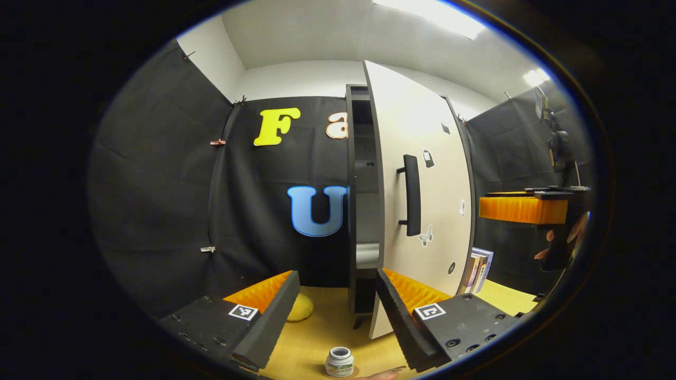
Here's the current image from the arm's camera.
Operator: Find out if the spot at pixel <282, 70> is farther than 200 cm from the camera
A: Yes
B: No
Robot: B: No
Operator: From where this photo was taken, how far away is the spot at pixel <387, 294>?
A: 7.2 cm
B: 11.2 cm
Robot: B: 11.2 cm
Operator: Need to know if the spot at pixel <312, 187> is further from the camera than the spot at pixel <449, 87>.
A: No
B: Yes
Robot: A: No
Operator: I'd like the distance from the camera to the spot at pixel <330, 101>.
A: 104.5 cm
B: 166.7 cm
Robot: A: 104.5 cm
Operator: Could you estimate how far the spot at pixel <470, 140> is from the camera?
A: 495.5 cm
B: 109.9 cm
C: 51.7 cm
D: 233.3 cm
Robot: B: 109.9 cm
